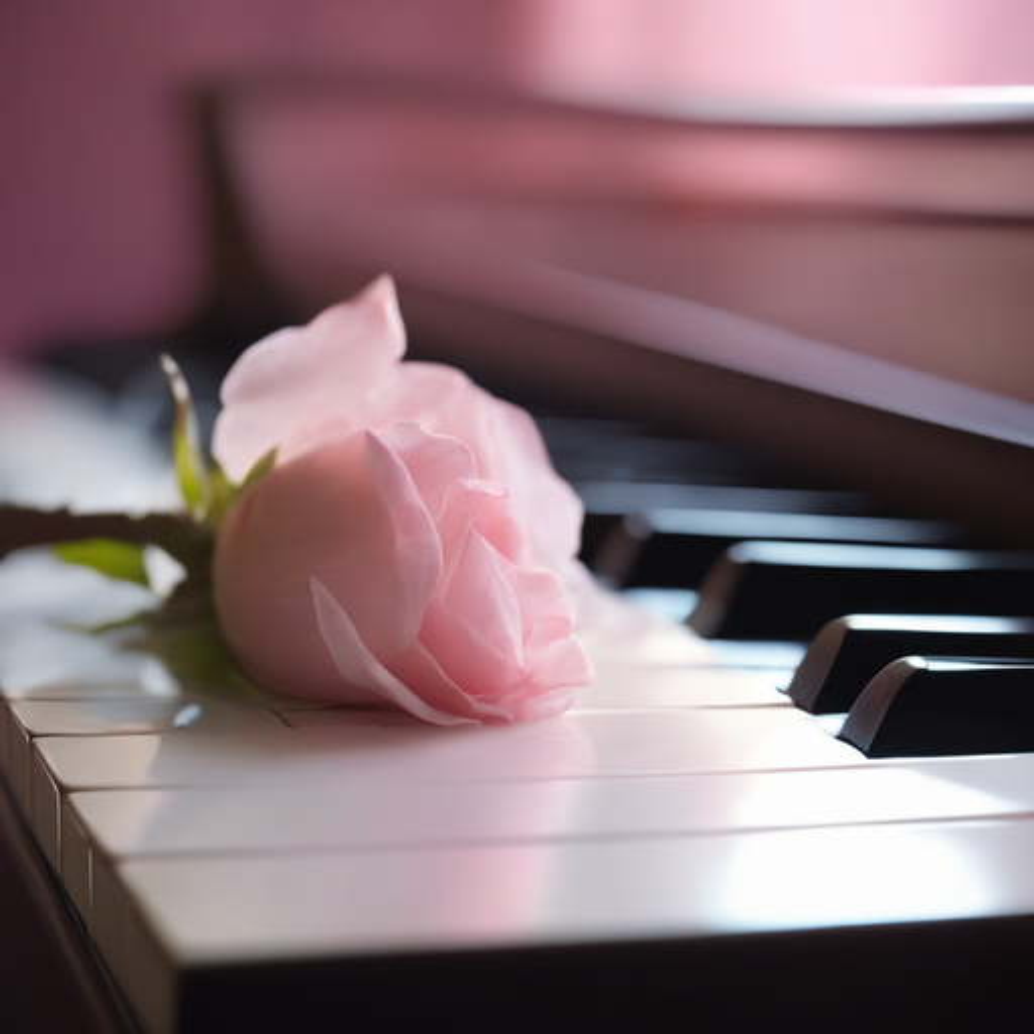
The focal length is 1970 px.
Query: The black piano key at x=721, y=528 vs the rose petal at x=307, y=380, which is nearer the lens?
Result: The rose petal, by the look of it.
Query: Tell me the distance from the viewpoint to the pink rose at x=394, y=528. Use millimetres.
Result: 117 millimetres from the camera.
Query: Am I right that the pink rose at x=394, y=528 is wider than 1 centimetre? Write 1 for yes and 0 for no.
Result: 1
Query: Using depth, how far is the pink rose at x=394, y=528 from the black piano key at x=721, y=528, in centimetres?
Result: About 6.7 centimetres apart.
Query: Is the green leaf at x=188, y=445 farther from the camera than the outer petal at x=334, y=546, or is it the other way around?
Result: It's the green leaf.
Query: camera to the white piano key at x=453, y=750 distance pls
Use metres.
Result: That's 0.119 metres.
